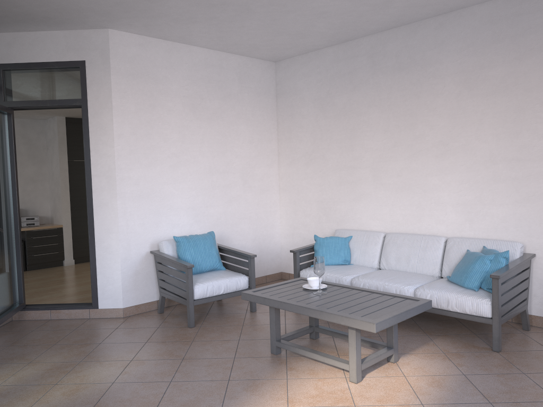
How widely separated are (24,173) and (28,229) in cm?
116

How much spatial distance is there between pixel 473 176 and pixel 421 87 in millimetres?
1052

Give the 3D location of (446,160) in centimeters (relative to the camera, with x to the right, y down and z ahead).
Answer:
(171, -42, 461)

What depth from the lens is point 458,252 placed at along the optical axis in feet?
14.1

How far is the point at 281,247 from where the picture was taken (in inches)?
250

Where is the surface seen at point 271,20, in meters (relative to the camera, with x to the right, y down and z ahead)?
(0.00, -1.77, 4.55)

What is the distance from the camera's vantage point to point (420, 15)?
4543 millimetres

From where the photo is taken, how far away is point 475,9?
4316 mm

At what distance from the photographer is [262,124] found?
20.0ft

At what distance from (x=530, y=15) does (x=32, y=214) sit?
27.3 feet

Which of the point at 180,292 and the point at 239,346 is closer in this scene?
the point at 239,346

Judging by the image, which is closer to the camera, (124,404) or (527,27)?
(124,404)

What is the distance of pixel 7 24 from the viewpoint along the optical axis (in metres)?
4.42

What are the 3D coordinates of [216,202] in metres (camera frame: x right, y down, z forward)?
(-0.66, -0.01, 5.59)

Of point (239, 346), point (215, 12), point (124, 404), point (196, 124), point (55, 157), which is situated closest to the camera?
point (124, 404)

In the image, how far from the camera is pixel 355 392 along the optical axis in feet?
9.79

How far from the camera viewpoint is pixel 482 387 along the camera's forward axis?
118 inches

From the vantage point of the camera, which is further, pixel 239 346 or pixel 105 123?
pixel 105 123

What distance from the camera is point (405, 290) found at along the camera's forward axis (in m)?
4.11

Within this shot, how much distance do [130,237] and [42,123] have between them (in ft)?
17.1

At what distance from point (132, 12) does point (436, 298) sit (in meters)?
3.63

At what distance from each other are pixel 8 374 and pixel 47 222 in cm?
598

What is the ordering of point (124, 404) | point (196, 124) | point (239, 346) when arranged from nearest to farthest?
point (124, 404) < point (239, 346) < point (196, 124)
